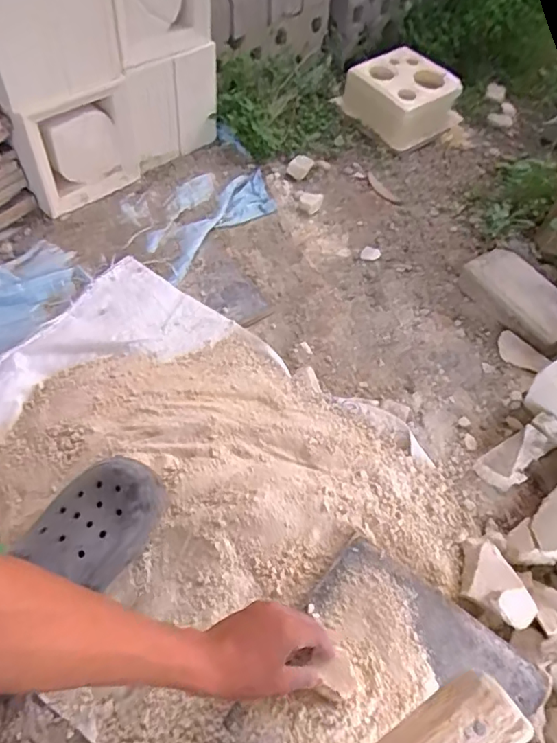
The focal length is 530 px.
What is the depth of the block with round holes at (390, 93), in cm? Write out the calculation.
Endpoints: (354, 65), (443, 132)
True size ≈ 27.3 cm
Size in the image = sqrt((443 - 354)^2 + (132 - 65)^2) = 111 px
Depth = focal length * true size / size in the image = 530 * 27.3 / 111 = 130.4 cm
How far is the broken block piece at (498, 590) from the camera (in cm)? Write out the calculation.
Endpoints: (463, 544), (525, 628)
True size ≈ 12.2 cm
Size in the image = sqrt((525 - 463)^2 + (628 - 544)^2) = 104 px
Depth = focal length * true size / size in the image = 530 * 12.2 / 104 = 62.2 cm
